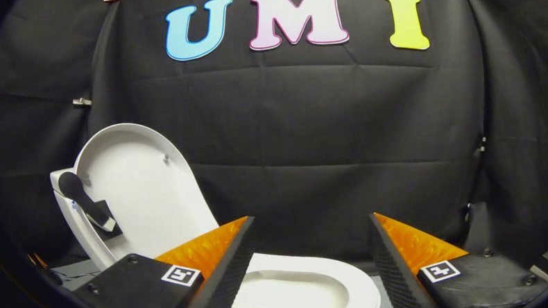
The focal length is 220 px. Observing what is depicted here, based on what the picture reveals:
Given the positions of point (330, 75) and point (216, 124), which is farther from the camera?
point (216, 124)

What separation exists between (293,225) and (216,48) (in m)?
0.859

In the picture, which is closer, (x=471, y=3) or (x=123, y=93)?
(x=471, y=3)

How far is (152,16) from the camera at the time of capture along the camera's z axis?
0.786 metres

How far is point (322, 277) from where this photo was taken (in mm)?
458

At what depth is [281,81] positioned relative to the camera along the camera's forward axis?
2.453 feet

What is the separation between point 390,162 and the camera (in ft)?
2.439

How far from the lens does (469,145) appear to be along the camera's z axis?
25.76 inches

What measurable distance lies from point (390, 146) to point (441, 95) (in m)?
0.311

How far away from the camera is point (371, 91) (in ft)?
2.276

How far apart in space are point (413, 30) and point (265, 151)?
2.571 feet

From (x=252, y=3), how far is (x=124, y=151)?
2.536ft

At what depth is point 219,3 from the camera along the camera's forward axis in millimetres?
719

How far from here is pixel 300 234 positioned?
88.3cm

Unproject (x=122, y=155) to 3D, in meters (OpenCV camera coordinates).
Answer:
(-0.333, 0.020, 0.402)

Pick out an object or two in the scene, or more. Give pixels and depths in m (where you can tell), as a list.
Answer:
- toilet seat (305,296)
- booth wall (305,133): 0.777 m
- white seat (347,304)

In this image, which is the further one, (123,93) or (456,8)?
(123,93)

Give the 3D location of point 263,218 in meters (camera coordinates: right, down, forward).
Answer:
(-0.052, 0.309, 0.894)
